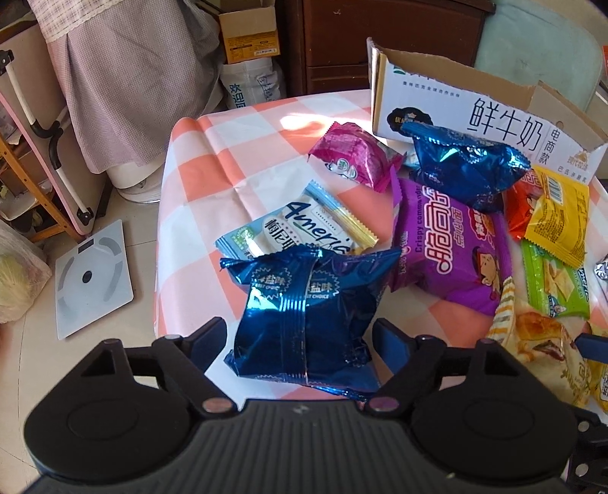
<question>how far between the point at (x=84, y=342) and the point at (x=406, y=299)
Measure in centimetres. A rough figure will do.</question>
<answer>Roughly 65 centimetres.</answer>
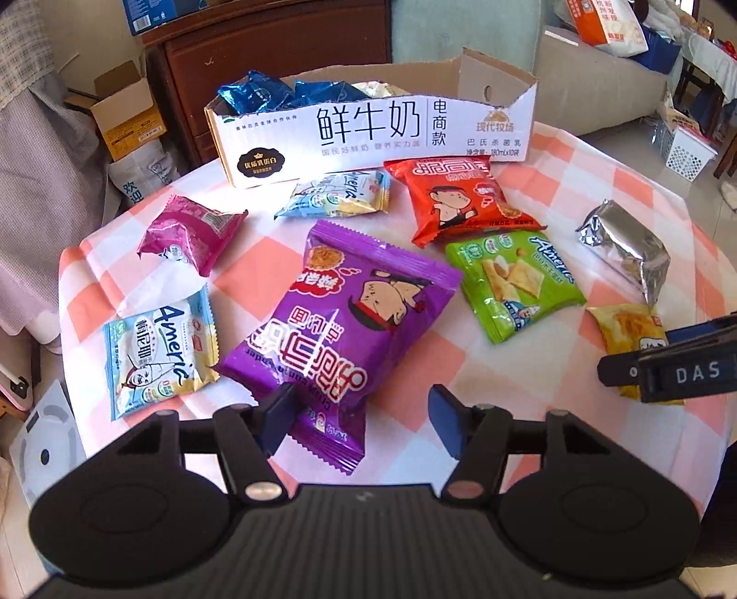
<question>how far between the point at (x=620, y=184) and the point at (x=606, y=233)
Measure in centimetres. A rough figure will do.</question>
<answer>Roughly 15 centimetres.</answer>
